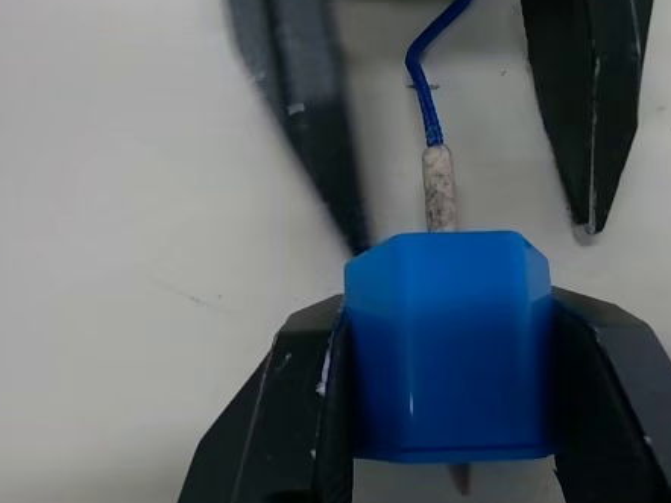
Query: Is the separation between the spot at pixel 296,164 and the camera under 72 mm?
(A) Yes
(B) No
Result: (B)
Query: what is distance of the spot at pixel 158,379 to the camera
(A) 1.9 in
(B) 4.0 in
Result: (B)
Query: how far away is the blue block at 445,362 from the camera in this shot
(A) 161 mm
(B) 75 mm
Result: (B)
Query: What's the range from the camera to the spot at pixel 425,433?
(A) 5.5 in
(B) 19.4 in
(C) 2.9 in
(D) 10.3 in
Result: (C)
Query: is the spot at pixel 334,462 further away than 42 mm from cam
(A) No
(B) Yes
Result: (B)
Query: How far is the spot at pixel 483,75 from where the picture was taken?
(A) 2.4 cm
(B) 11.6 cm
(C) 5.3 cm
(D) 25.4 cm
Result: (B)
